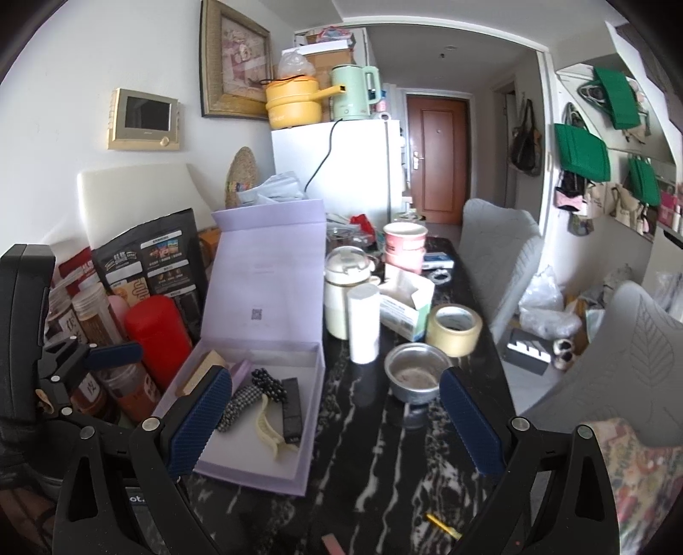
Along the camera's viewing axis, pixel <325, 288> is 44.3 cm out.
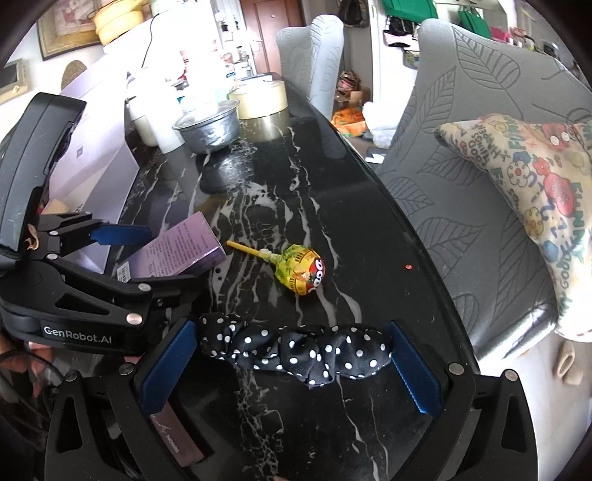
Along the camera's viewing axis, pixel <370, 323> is 11.8 cm out.
